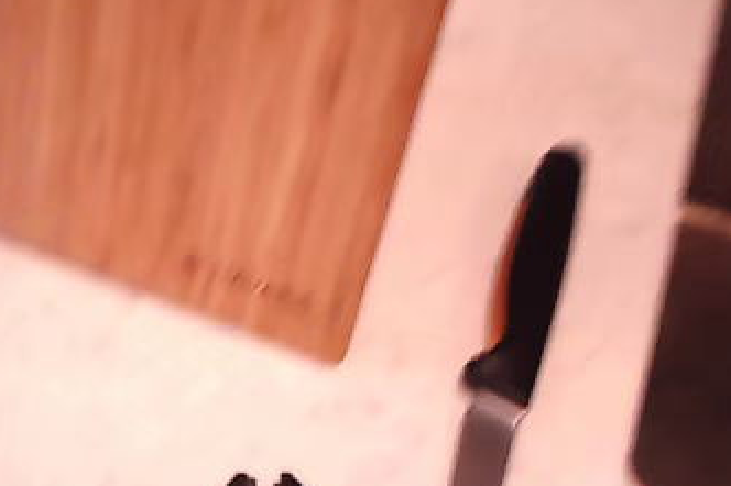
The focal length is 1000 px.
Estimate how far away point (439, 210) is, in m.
0.409
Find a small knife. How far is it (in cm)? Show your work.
Location: (503, 401)
Opposite edges: (465, 367), (534, 388)
Span in pixels = √((534 − 465)² + (388 − 367)²) = 72 px
Physical span ≈ 2.4 cm
Depth = focal length × physical span ÷ span in pixels = 1000 × 2.4 ÷ 72 = 33.3 cm
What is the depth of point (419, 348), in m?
0.363
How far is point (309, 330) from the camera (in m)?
0.351
